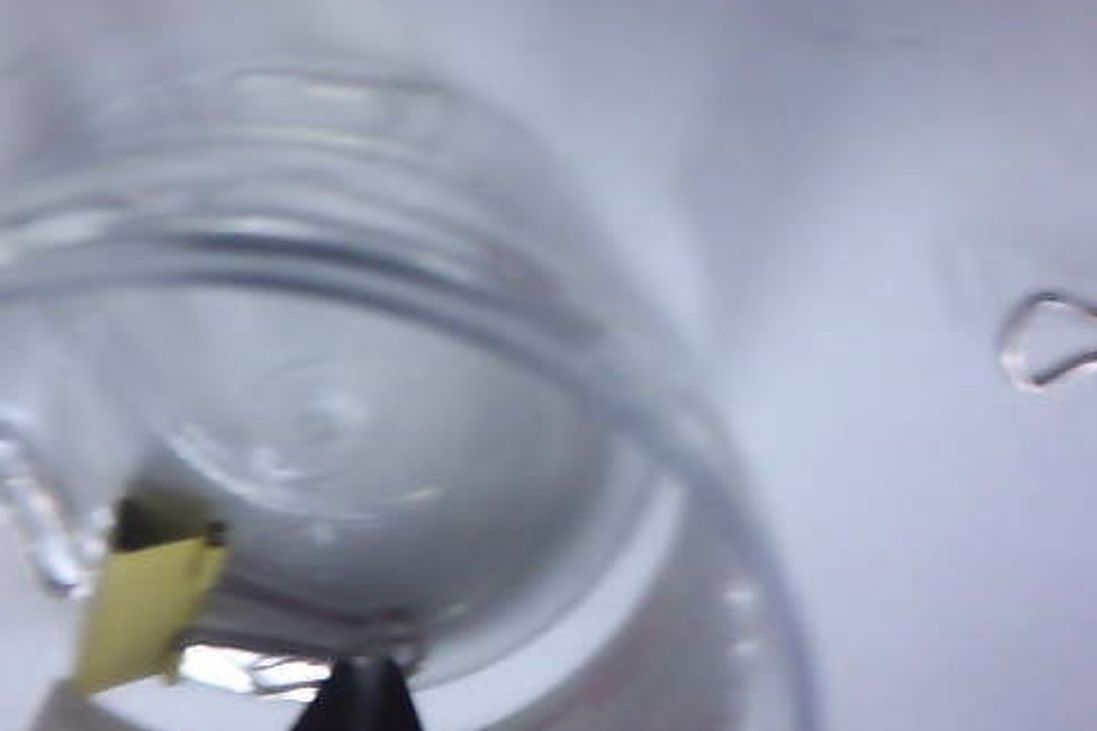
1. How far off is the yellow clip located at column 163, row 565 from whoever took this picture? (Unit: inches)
5 in
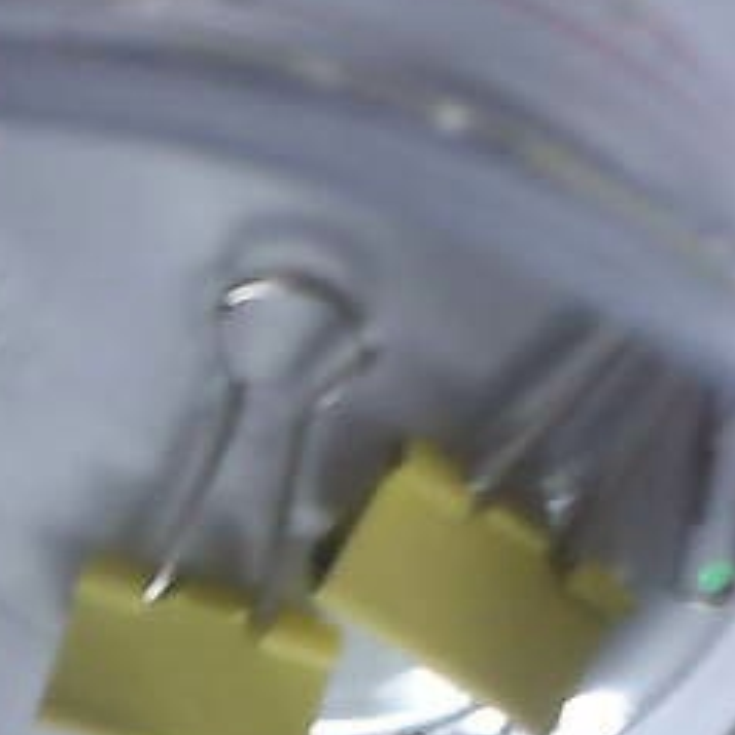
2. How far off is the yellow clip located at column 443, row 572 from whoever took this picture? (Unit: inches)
5 in
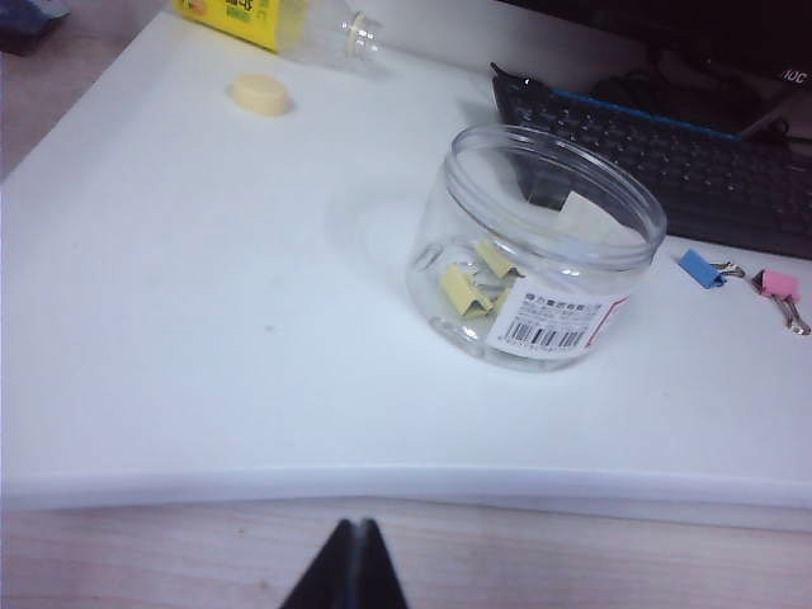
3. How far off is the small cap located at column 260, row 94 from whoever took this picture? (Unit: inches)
14 in
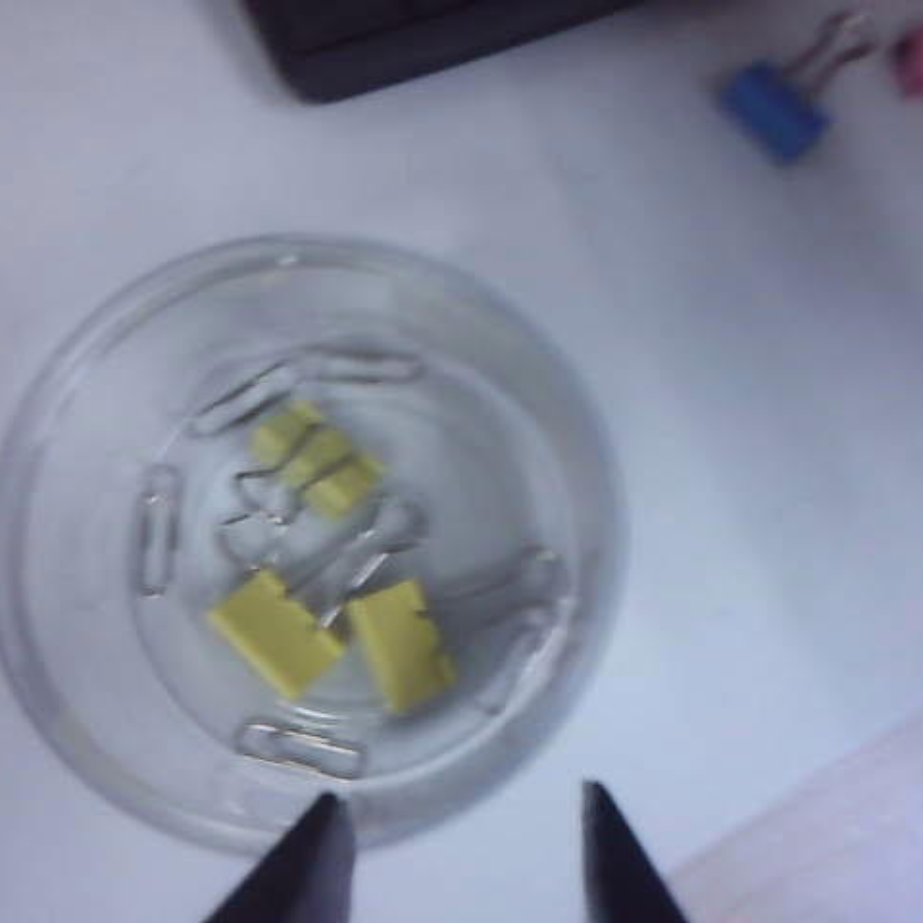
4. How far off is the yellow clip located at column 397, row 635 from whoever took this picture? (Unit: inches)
7 in
